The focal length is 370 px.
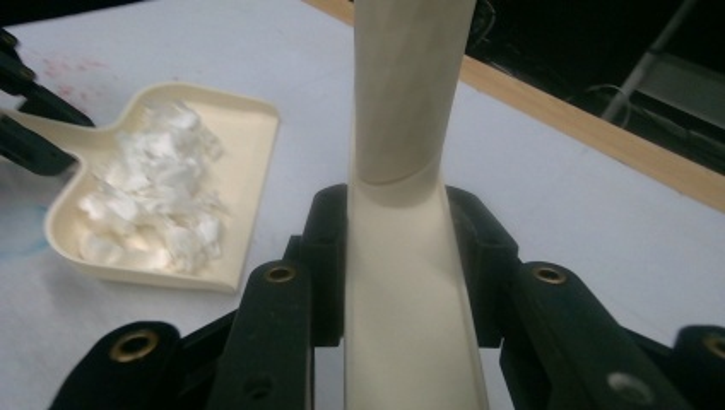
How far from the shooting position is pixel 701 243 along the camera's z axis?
0.273 m

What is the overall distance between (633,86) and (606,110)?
124mm

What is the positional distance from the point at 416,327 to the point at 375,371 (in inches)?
0.47

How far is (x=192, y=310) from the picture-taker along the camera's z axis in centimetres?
20.4

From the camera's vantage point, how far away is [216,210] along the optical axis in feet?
0.826

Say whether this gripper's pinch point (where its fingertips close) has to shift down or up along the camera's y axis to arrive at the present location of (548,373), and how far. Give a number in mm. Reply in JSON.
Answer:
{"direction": "down", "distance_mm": 19}

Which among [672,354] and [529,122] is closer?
[672,354]

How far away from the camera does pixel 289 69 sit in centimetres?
38.6

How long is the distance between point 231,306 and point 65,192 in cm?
11.4

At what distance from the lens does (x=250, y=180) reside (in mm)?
274

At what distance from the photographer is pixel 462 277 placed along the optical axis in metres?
0.082

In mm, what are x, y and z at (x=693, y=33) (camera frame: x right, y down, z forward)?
(1058, -547, 1181)

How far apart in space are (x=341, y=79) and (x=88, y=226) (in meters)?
0.259

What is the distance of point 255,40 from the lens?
42.2cm

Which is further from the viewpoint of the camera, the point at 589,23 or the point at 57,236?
the point at 589,23

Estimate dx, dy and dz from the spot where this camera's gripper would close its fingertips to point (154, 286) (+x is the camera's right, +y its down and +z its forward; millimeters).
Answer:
(-127, 40, 99)

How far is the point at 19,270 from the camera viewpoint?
21.0cm

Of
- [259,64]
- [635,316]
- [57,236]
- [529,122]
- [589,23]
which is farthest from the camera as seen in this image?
[589,23]

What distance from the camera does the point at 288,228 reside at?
24.8cm

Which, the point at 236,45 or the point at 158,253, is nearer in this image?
the point at 158,253

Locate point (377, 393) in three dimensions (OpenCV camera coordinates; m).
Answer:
(0.003, 0.034, 0.066)

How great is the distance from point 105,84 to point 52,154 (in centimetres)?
15.3

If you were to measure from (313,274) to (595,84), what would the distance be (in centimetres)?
177.3

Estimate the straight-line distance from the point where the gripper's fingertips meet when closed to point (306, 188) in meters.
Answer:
0.170

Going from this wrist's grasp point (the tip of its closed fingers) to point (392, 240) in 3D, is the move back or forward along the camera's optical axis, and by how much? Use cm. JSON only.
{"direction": "back", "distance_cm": 2.2}

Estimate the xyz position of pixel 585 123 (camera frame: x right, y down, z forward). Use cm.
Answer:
(24.3, -8.8, 40.0)

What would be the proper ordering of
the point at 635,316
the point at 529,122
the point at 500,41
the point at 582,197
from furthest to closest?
the point at 500,41 > the point at 529,122 > the point at 582,197 > the point at 635,316
